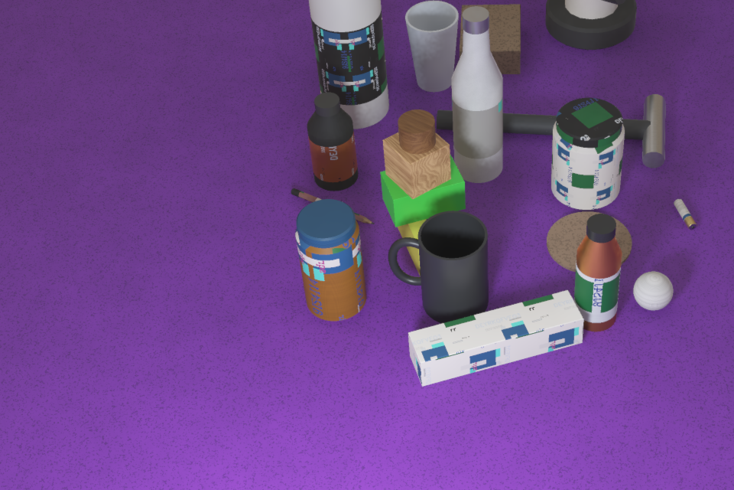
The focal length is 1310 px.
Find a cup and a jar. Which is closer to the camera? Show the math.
Cup: at (433, 43), depth ≈ 167.8 cm
Jar: at (587, 153), depth ≈ 149.9 cm
Depths: 149.9 < 167.8
Closer: jar
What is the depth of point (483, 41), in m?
1.484
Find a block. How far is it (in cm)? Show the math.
Pixel: (417, 166)
Opposite edges: (385, 166), (449, 163)
Apparent size = √((449 - 385)² + (166 - 163)²) = 64 px
Real size ≈ 7.3 cm
Depth = focal length · real size / apparent size = 1310 · 7.3 / 64 = 149.4 cm
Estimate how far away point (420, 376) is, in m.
1.393
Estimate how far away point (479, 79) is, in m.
1.510
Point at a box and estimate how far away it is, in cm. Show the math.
Pixel: (495, 338)
Opposite edges: (412, 360), (581, 314)
Apparent size = √((581 - 412)² + (360 - 314)²) = 175 px
Real size ≈ 18.7 cm
Depth = focal length · real size / apparent size = 1310 · 18.7 / 175 = 140.0 cm
